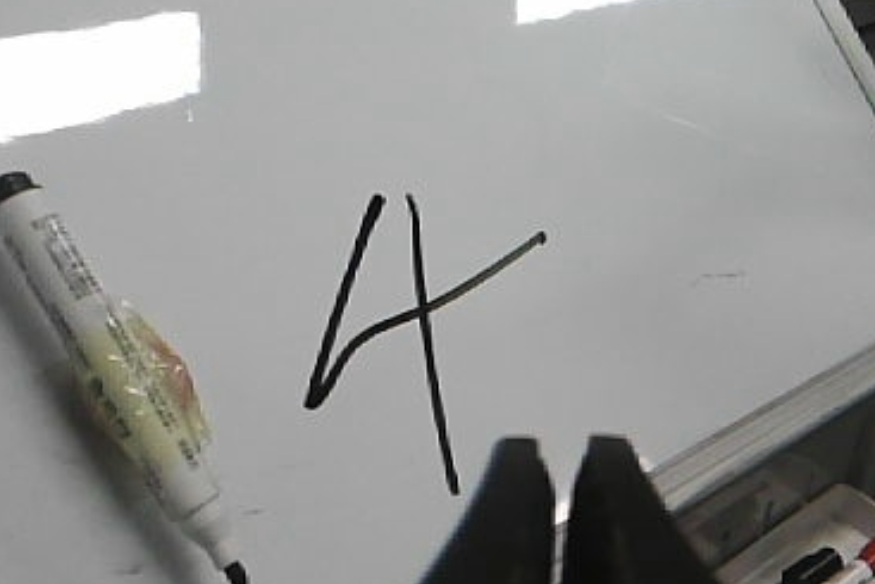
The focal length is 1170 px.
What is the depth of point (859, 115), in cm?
63.9
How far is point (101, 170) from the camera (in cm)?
36.7
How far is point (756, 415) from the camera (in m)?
0.498
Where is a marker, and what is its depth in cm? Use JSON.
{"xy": [137, 384], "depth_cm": 32.4}
